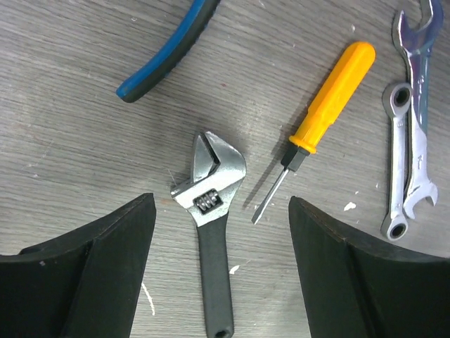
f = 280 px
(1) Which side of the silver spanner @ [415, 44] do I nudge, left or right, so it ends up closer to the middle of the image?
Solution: Right
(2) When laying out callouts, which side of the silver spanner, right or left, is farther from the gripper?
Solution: Right
